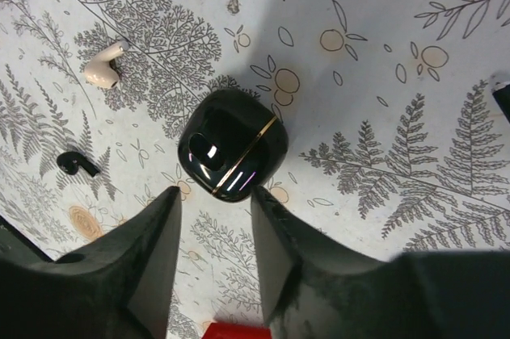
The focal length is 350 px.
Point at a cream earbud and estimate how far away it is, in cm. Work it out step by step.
Location: (101, 76)
Opposite edges: (97, 86), (110, 46)
Size in pixels = √((110 - 97)² + (86 - 46)²) = 42 px
Real size ≈ 2.2 cm
Distance from the camera = focal length × real size / size in pixels = 350 × 2.2 / 42 = 18.3 cm
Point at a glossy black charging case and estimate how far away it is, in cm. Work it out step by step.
Location: (234, 138)
Opposite edges: (198, 184), (263, 107)
Size in pixels = √((263 - 198)² + (184 - 107)²) = 101 px
Real size ≈ 4.4 cm
Distance from the camera = focal length × real size / size in pixels = 350 × 4.4 / 101 = 15.2 cm
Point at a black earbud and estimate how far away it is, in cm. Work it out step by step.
Location: (72, 161)
Opposite edges: (56, 161), (93, 164)
Size in pixels = √((93 - 56)² + (164 - 161)²) = 37 px
Real size ≈ 2.5 cm
Distance from the camera = focal length × real size / size in pixels = 350 × 2.5 / 37 = 23.6 cm
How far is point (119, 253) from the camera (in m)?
0.08
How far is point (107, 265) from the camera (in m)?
0.07
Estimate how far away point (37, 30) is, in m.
0.21
